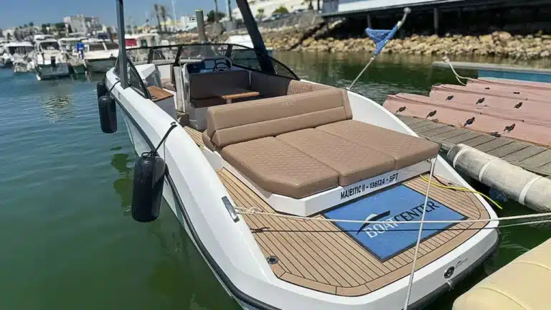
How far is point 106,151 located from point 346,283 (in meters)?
6.81

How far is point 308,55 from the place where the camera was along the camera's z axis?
3216cm

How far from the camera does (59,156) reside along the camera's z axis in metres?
7.70

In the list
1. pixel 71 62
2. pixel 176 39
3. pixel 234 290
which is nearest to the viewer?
pixel 234 290

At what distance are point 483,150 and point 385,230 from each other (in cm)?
374

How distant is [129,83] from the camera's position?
239 inches

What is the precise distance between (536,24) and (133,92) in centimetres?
2783

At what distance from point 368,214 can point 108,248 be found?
10.3 feet

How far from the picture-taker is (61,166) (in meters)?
7.11

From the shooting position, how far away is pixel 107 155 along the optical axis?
25.1ft

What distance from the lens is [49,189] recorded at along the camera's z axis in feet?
20.1

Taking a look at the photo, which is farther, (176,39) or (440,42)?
(176,39)

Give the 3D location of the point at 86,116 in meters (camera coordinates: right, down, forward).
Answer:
(-5.78, -1.17, 11.16)

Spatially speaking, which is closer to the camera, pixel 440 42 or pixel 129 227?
pixel 129 227

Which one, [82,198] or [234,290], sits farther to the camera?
[82,198]

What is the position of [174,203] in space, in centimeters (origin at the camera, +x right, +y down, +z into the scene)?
(-111, 53, 402)

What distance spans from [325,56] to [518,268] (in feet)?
97.2

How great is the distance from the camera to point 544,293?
201cm

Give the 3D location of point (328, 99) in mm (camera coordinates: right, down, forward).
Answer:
(718, -747, 4906)

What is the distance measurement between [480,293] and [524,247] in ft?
9.17

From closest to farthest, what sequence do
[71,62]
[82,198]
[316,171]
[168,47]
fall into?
[316,171] < [82,198] < [168,47] < [71,62]

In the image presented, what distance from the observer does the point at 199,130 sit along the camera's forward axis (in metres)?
6.04

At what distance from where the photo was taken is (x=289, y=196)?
3260 millimetres
